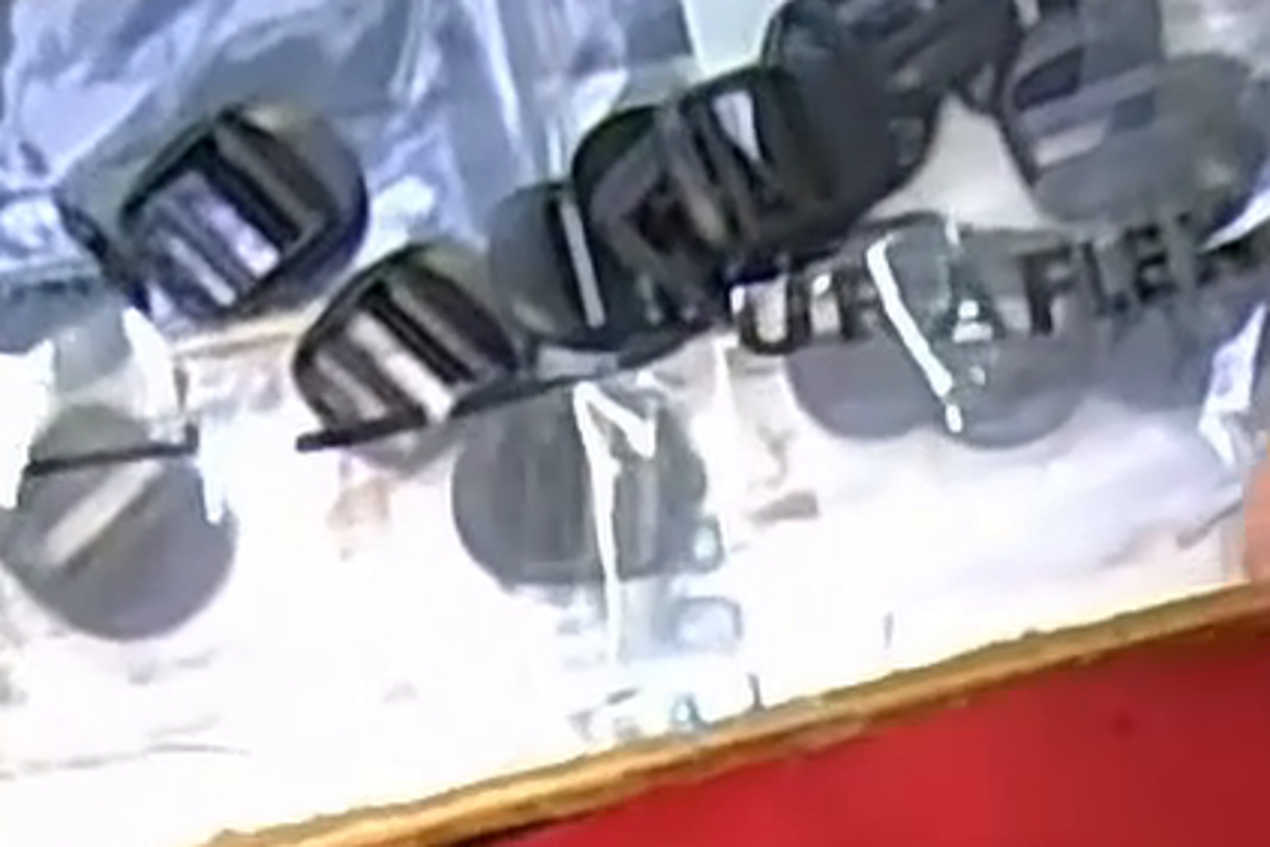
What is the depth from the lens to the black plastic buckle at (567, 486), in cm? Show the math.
Edges: (450, 486), (706, 486)
Real size parallel to the image plane ≈ 4.2 cm
Size in pixels = 706 − 450 = 256 px
Focal length ≈ 2200 px
Depth = focal length × real size ÷ size in pixels = 2200 × 4.2 ÷ 256 = 36.1 cm
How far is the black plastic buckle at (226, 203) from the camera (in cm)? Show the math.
Edges: (115, 215), (368, 215)
Real size parallel to the image plane ≈ 4.3 cm
Size in pixels = 368 − 115 = 253 px
Depth = focal length × real size ÷ size in pixels = 2200 × 4.3 ÷ 253 = 37.4 cm
